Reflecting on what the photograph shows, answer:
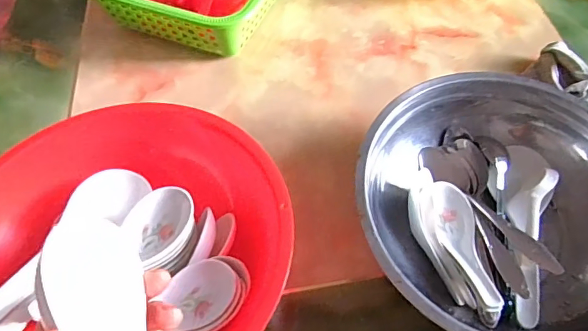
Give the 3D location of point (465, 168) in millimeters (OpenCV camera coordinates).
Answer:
(169, 3, 437)

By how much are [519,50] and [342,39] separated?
222 mm

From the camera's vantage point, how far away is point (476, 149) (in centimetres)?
43.7

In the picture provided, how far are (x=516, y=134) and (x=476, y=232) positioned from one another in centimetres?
9.5

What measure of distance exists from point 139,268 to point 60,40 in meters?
0.352

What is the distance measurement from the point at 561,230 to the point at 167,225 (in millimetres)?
355

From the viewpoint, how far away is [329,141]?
0.484m

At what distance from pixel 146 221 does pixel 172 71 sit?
0.223 meters

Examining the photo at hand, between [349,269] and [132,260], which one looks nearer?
[132,260]

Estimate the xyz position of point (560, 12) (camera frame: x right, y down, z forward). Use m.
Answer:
(0.369, -0.212, 0.594)

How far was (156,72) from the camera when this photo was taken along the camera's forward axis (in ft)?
1.799

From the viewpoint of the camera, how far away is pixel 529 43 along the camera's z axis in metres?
0.549

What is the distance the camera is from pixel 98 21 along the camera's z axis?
594 mm

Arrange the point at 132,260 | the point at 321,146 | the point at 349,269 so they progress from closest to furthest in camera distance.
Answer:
the point at 132,260 < the point at 349,269 < the point at 321,146

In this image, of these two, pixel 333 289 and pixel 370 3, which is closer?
pixel 333 289

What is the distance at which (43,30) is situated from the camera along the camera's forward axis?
587mm

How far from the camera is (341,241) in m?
0.431

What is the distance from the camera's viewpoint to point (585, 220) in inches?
15.52

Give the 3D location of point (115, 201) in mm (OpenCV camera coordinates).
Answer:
(-150, 30, 412)

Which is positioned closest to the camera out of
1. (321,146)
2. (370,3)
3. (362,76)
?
(321,146)

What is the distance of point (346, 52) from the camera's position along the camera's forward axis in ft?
1.823

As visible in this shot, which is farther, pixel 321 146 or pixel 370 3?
pixel 370 3

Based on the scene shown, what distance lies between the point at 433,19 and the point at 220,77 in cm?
28.2
